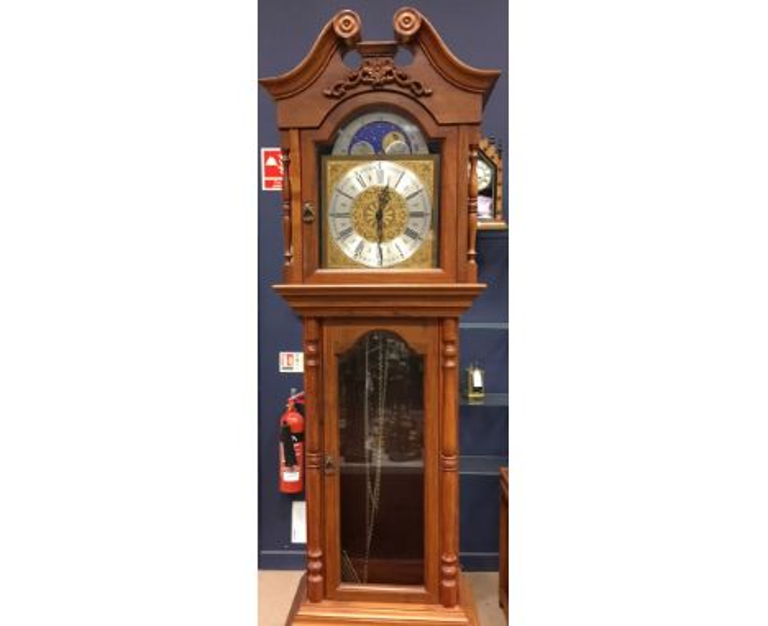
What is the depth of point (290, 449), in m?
1.970
